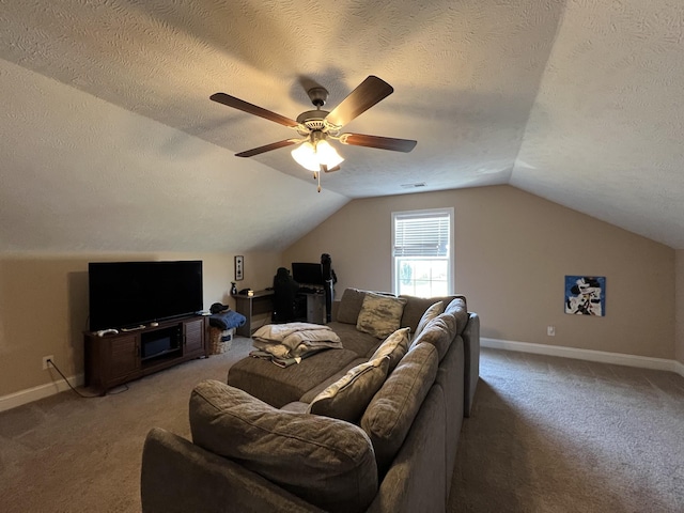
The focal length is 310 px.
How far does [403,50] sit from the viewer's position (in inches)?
59.9

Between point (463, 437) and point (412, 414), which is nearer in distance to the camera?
point (412, 414)

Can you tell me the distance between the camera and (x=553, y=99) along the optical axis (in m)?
1.85

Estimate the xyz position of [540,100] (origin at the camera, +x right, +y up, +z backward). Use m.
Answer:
(1.24, 0.97, -1.91)

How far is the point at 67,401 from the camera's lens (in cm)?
290

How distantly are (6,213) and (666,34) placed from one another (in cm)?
414

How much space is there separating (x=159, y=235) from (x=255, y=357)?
216cm

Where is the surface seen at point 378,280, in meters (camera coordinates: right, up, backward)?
(0.63, -0.41, -5.23)

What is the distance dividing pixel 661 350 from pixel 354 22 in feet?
15.7

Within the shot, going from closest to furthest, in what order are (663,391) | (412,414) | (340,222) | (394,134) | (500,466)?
(412,414)
(500,466)
(394,134)
(663,391)
(340,222)

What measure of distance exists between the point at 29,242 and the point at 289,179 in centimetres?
260

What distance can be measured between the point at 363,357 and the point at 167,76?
258cm

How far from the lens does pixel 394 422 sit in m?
1.08

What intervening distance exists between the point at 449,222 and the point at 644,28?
354 centimetres

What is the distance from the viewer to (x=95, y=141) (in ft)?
7.36

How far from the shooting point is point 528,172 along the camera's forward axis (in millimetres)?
3371

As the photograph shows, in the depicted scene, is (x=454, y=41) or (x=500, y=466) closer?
(x=454, y=41)

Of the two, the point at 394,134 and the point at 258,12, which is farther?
the point at 394,134

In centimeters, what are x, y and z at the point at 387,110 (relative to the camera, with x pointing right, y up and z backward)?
(32, 103, -216)

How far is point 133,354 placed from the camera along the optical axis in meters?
3.27

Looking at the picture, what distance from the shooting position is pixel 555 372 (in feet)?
11.5

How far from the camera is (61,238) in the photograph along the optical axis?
2973 millimetres

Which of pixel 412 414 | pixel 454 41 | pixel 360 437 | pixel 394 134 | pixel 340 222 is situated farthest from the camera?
pixel 340 222
